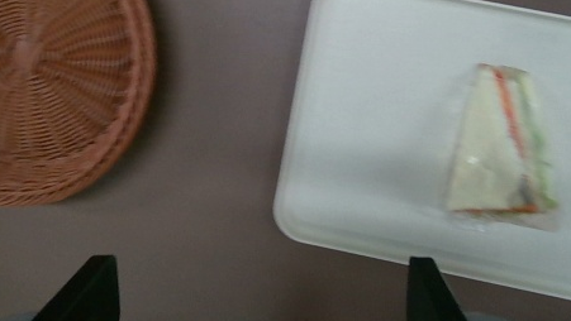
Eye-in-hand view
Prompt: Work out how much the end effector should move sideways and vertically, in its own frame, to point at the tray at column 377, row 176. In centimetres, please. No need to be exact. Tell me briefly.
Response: Shift 9 cm right and 7 cm down.

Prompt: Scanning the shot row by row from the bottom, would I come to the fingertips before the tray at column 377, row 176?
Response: Yes.

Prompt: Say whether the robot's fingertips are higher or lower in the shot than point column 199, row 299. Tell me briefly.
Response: The robot's fingertips are higher in the shot.

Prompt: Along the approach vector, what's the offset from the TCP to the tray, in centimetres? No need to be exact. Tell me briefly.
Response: Still 31 cm.

